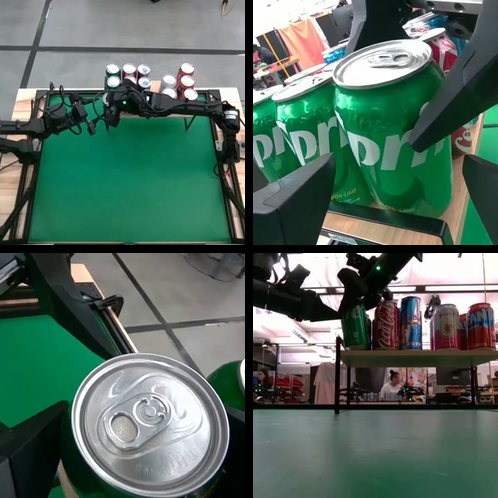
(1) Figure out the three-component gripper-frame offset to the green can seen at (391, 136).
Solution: 0.1 inches to the left, 0.4 inches up and 0.5 inches forward
